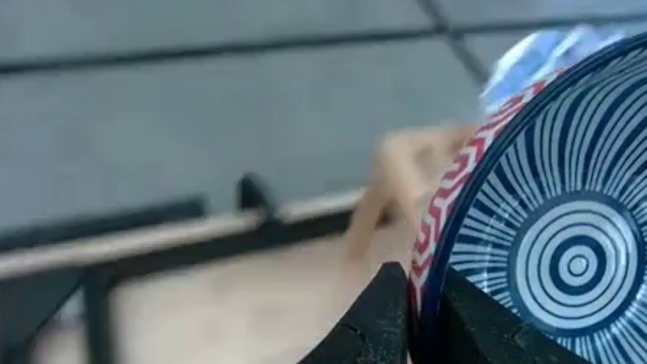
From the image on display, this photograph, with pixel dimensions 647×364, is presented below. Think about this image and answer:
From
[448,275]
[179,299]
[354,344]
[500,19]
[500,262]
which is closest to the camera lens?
[354,344]

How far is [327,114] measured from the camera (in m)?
1.614

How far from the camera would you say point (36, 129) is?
1.416m

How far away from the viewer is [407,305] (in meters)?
0.084

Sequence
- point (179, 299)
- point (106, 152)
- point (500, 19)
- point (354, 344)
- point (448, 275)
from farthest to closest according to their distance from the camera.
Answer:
point (500, 19) → point (106, 152) → point (179, 299) → point (448, 275) → point (354, 344)

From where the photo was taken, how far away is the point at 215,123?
1.523 m

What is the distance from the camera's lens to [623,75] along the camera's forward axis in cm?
10.7

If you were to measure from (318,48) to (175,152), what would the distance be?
28.28 inches

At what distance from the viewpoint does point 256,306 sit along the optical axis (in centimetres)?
41.4

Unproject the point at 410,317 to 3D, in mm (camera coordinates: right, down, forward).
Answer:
(17, 25, 86)

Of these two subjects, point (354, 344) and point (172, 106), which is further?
point (172, 106)

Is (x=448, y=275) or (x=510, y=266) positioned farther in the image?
(x=510, y=266)

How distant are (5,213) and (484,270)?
4.558 ft

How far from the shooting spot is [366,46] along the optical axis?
6.186ft

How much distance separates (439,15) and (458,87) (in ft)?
1.648

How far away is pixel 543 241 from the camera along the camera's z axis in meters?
0.125

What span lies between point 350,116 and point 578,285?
1.520 metres

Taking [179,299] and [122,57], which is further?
[122,57]

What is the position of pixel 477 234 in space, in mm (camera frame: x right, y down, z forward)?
(41, 14, 119)

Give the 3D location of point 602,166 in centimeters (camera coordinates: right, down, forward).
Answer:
(7.8, -0.4, 12.2)

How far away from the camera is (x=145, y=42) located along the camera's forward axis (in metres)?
1.714

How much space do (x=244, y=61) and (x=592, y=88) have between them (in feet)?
5.574

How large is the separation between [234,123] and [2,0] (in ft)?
3.078
